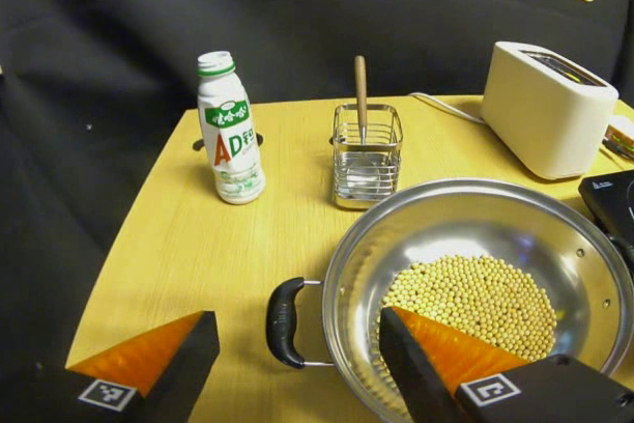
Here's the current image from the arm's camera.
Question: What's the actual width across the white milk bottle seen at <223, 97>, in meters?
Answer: 0.054 meters or so.

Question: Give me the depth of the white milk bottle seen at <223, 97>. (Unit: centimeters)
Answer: Maybe 31.7 centimeters.

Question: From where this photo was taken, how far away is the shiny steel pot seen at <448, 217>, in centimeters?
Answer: The depth is 30.0 centimeters.

